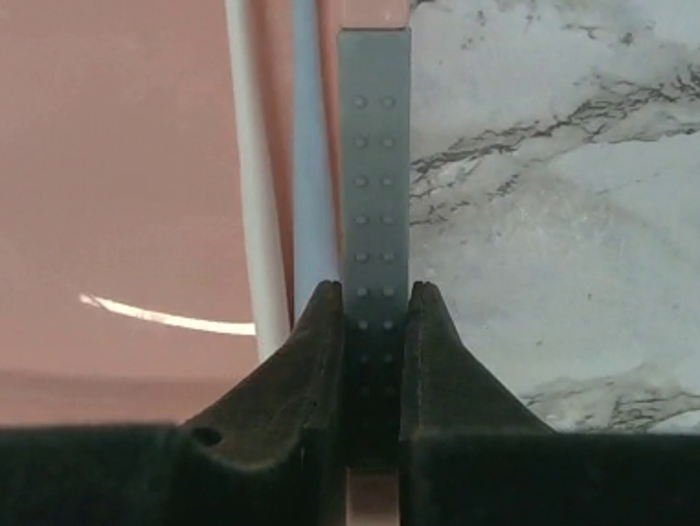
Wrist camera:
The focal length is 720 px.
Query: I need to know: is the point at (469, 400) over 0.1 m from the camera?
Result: No.
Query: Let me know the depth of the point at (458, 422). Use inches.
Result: Estimated at 3.2 in.
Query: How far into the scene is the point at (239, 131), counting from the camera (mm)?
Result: Looks like 197 mm.
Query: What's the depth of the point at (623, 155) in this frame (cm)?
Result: I'd estimate 22.4 cm.
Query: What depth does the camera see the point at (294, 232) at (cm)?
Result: Roughly 20.7 cm from the viewpoint.
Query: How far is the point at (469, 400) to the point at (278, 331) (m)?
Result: Roughly 0.135 m in a straight line.
